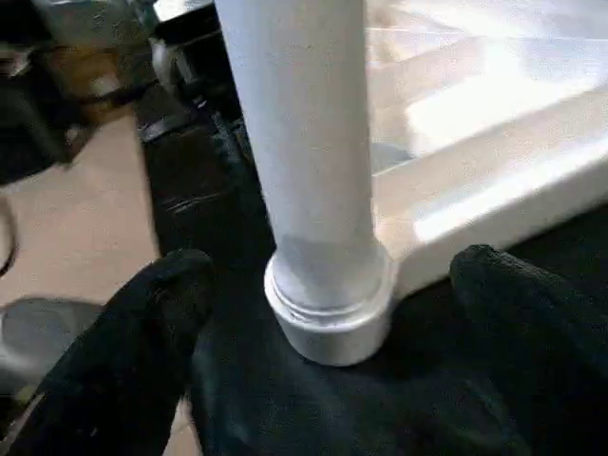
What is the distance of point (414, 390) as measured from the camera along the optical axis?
159 millimetres

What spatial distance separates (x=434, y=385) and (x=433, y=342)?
2.0cm

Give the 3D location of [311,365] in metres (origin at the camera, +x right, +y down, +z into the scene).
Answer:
(0.003, 0.062, 0.173)

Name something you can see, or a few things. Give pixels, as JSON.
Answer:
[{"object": "white leg", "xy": [299, 142]}]

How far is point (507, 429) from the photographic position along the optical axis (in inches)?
5.69

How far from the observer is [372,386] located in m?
0.163

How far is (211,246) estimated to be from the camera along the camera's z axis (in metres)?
0.237

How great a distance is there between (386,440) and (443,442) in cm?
2.2

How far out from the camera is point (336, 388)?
16.4 centimetres

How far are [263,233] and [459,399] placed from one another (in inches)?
5.62

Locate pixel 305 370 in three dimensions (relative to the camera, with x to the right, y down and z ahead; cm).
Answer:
(0.0, 6.3, 17.1)

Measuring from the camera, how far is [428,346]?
0.567 ft

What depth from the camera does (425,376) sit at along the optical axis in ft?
0.535

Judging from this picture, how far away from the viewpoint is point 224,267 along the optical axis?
22.3 cm
